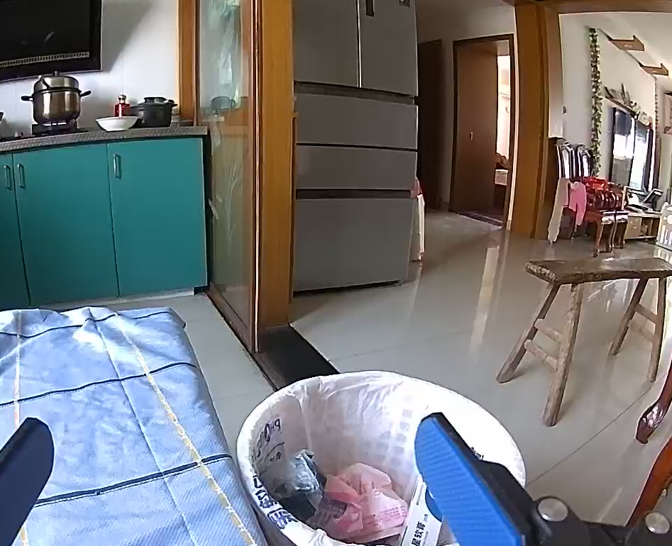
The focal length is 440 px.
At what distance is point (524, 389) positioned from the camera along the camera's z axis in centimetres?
141.3

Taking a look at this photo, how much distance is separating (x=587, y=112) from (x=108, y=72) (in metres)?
4.596

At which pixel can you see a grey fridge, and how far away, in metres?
(353,112), 1.958 metres

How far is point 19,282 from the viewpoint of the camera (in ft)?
5.041

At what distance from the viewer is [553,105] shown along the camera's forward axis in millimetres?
3729

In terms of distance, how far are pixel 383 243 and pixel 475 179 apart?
10.769 ft

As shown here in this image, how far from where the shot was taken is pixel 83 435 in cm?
33.3

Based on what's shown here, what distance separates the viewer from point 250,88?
133.6 centimetres

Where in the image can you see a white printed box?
(421, 523)

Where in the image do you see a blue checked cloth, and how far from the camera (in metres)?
[101, 459], 0.309 metres

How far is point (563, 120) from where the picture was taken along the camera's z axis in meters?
3.863

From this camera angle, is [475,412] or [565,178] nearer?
[475,412]

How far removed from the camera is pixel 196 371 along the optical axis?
0.476 metres

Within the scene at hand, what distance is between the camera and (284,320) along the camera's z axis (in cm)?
173.2

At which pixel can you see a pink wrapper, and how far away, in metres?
[360,498], 0.421 metres

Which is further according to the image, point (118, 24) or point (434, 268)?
point (434, 268)

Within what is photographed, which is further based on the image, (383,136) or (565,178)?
(565,178)

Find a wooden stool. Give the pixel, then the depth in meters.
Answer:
(598, 271), 1.221 meters

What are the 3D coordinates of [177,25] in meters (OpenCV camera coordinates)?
(-0.796, -1.398, 2.030)

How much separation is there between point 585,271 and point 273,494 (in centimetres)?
118.3

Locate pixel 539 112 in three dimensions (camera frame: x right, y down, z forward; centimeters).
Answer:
(205.9, -154.2, 374.8)

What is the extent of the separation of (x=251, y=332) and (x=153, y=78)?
59.93 inches
